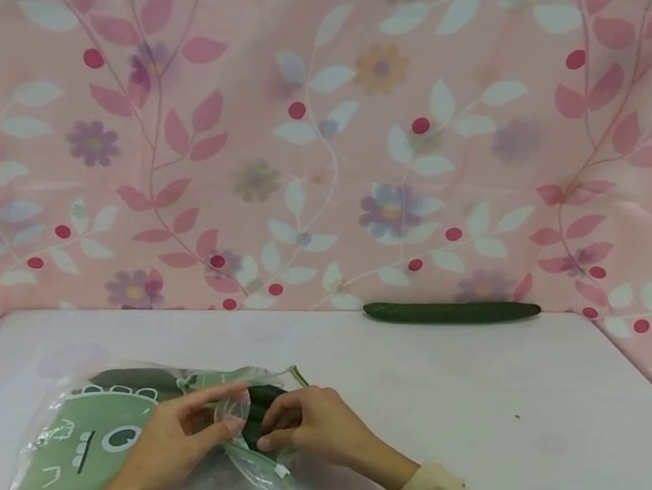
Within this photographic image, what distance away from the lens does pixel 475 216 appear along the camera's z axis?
0.740 m

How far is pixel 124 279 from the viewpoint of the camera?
2.374 feet

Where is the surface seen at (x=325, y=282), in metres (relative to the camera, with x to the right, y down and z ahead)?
(-0.001, 0.069, 0.768)

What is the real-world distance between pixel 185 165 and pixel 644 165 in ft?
2.039

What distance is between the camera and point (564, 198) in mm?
748

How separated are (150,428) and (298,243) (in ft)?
1.320

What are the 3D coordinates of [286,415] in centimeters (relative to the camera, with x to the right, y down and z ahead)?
(-4.5, 21.7, 51.2)

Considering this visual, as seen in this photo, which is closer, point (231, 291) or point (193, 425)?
point (193, 425)

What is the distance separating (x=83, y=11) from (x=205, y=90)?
0.165 m

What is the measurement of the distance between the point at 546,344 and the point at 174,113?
65.7 centimetres

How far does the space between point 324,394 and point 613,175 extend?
21.50 inches

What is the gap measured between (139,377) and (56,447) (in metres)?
0.128

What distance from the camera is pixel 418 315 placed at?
2.607 feet

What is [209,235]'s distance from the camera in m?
0.706

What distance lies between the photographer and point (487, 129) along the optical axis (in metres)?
0.674

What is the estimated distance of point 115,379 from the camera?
0.560 meters

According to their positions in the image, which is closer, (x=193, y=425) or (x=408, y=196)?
(x=193, y=425)

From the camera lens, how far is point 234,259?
0.737 metres

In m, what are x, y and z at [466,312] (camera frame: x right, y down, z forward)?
(0.240, 0.130, 0.815)

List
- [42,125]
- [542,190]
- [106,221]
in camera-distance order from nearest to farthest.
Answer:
[42,125] < [106,221] < [542,190]

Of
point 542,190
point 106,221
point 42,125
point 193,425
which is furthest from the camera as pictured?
point 542,190

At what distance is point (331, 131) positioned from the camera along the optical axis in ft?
2.146

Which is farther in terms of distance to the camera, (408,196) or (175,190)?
(408,196)
